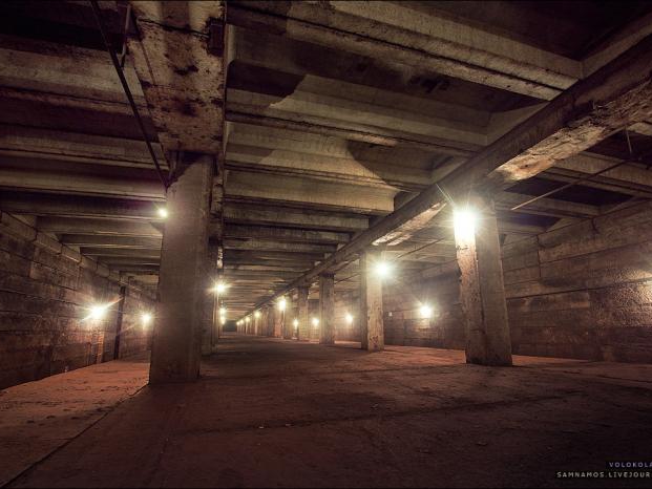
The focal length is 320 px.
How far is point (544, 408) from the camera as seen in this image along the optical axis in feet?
9.43

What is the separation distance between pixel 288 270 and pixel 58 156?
474 inches

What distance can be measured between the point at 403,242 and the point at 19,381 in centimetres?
1115

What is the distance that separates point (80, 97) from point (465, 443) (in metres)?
5.52

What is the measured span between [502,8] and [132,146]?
19.0 feet

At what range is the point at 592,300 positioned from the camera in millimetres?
8533

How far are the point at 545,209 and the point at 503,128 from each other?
155 inches

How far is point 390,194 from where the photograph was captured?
9.05m

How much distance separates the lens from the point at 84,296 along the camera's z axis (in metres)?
10.7

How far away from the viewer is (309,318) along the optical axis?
19846 mm

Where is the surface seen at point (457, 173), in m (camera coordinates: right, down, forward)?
(2.79, -1.50, 6.73)

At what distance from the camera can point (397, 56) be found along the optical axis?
12.6 feet

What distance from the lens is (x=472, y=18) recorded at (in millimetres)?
3866

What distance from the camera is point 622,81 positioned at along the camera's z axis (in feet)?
12.8

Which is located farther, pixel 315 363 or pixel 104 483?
pixel 315 363

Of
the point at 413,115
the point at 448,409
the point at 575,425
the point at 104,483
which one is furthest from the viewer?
the point at 413,115

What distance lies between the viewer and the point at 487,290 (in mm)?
6205

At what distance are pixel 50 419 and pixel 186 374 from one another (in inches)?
63.2

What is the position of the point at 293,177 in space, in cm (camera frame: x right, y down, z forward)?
(-78, -163, 786)

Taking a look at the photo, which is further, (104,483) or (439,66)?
(439,66)

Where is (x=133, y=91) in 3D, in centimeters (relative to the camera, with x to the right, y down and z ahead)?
(-249, -199, 423)

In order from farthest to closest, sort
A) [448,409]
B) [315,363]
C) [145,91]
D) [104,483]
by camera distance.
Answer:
1. [315,363]
2. [145,91]
3. [448,409]
4. [104,483]

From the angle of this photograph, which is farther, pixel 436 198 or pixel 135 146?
pixel 436 198
